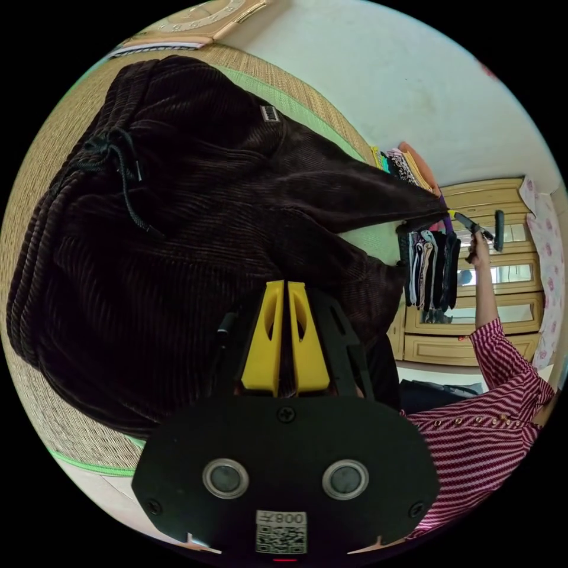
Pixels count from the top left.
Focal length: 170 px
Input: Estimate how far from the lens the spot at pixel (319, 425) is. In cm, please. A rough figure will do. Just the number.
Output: 4
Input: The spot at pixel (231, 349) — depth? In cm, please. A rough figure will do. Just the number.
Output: 7
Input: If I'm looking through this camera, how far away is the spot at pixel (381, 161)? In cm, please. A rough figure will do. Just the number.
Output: 68
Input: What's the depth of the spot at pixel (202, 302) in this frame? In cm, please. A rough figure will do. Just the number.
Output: 13
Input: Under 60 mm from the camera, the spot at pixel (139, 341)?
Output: no
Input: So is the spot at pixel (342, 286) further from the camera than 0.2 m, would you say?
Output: yes
